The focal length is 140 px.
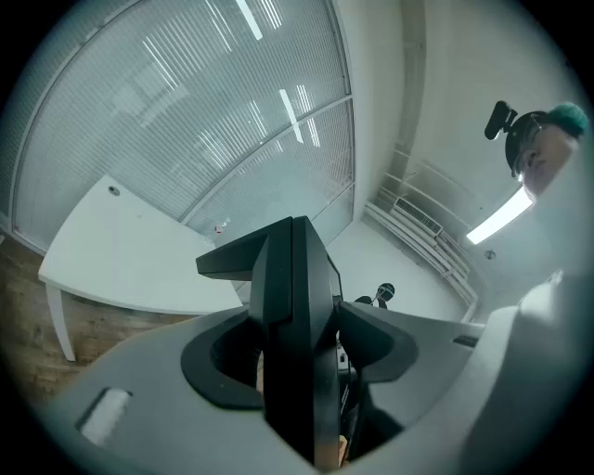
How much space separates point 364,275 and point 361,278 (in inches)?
3.56

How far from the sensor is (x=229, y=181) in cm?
83.7

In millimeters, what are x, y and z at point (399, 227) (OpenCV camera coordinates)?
(1826, -159, 2203)

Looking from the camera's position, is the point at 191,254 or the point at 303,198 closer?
the point at 191,254

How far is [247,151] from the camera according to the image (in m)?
0.784

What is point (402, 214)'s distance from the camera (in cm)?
212.0

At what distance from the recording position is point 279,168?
3.310 ft

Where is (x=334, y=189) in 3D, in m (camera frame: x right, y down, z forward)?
(0.444, -0.573, 1.631)

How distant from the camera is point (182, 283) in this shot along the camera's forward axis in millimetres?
471

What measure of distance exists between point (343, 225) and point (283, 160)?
1.869 meters

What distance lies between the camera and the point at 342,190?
69.58 inches

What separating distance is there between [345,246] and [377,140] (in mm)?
1850

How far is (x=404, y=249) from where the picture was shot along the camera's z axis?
8.055 ft

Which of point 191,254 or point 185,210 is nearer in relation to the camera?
point 191,254

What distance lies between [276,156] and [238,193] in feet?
1.242

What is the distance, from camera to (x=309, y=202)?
58.76 inches

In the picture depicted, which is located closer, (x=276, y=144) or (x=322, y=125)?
(x=276, y=144)
